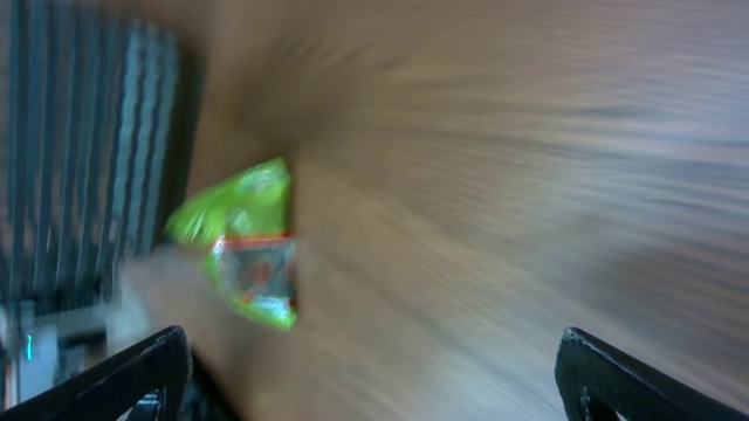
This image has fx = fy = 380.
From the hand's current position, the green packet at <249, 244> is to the left.
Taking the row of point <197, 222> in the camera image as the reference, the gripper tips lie below it.
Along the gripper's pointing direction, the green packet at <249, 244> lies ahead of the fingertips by 0.279 meters.
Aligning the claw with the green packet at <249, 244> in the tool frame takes 0.131 meters to the left and 0.132 meters down.
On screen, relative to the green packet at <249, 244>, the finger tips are lower.
